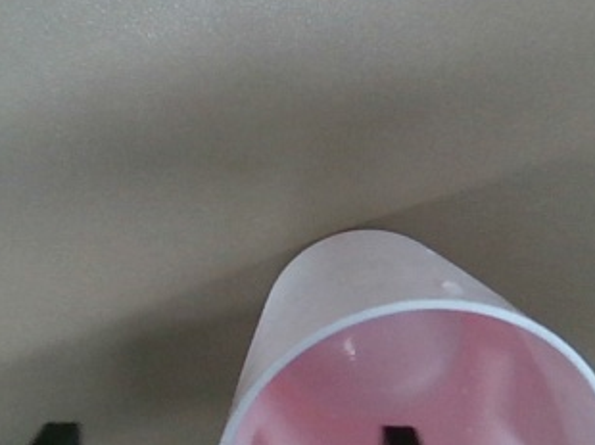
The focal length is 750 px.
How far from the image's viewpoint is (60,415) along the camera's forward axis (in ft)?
0.715

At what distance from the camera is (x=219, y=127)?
0.653 feet

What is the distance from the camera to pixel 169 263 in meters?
0.208

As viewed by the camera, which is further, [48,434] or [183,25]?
[183,25]

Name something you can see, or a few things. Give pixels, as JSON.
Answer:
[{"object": "cup", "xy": [327, 344]}]

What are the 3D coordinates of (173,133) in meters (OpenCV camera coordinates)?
(-0.033, -0.024, 0.199)

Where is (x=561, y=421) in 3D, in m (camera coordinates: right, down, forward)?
(0.056, 0.042, 0.161)

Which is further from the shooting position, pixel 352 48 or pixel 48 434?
pixel 352 48

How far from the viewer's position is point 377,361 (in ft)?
0.719

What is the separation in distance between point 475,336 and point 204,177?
8.8cm

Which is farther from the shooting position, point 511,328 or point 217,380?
point 217,380

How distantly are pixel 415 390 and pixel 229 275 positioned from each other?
6.5 cm

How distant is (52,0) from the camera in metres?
0.187

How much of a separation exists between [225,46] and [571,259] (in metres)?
0.115

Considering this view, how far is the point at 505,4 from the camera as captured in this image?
196 mm

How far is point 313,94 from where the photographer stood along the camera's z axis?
0.198 m

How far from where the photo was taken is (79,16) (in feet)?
0.620

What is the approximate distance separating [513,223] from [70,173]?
124mm
